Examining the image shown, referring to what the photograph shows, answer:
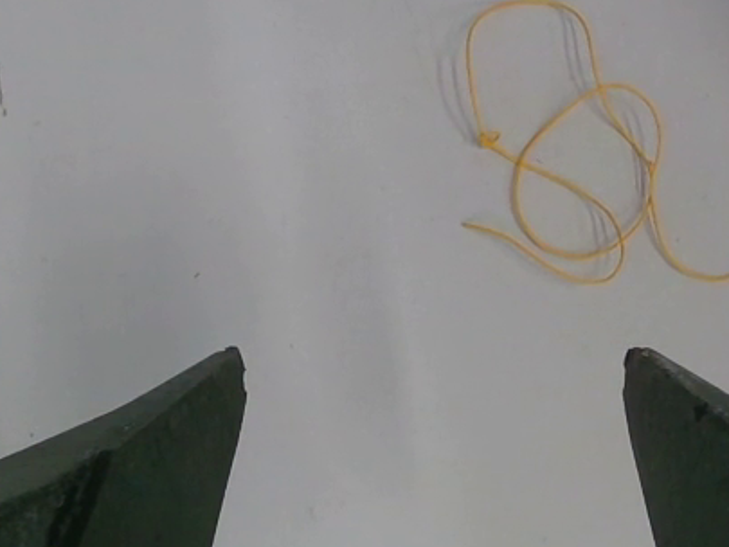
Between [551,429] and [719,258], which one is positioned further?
[719,258]

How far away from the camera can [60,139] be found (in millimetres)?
346

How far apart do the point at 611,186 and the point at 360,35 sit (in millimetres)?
161

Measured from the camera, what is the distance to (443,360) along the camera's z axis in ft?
1.171

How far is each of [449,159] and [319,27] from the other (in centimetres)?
9.7

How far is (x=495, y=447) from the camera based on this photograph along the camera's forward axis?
0.354 metres

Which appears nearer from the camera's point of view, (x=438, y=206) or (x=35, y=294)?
(x=35, y=294)

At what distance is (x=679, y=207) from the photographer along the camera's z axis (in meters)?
0.391

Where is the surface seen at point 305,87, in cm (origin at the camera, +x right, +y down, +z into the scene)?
(-3.0, -9.6, 36.8)

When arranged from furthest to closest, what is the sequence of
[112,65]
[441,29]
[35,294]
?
[441,29] → [112,65] → [35,294]

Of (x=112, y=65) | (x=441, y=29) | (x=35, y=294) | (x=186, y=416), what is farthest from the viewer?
(x=441, y=29)

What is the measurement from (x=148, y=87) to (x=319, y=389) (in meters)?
0.170

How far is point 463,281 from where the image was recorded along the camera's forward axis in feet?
1.197

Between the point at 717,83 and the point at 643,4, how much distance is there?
0.066 metres

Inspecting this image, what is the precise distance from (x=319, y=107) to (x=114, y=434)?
0.288 m

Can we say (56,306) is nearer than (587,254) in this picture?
Yes

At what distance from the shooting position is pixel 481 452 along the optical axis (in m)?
0.352

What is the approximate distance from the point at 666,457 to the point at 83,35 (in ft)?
1.106

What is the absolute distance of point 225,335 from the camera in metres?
0.343

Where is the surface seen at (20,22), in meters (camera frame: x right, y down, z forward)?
(-0.162, -0.119, 0.351)

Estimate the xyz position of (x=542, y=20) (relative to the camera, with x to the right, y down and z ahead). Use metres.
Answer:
(0.103, -0.146, 0.395)

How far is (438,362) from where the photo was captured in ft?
1.169

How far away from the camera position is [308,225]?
357 mm
